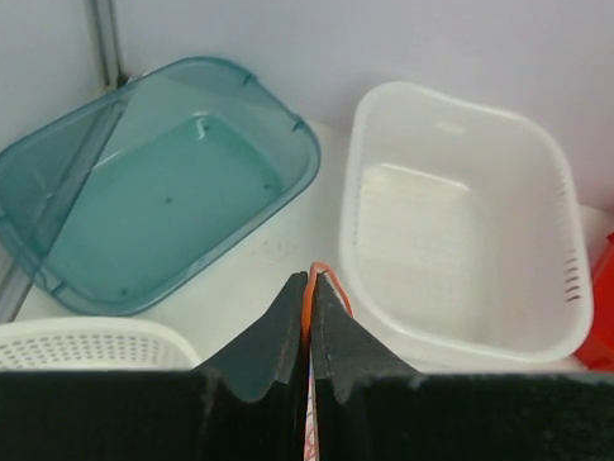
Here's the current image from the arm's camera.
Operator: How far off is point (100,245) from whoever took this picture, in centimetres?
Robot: 62.5 cm
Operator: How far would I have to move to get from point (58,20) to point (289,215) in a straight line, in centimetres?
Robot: 37.8 cm
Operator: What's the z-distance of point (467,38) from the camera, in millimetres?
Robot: 604 mm
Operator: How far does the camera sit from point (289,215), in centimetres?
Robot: 69.4 cm
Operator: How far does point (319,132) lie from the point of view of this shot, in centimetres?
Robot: 78.2 cm
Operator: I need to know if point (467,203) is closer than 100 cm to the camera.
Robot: yes
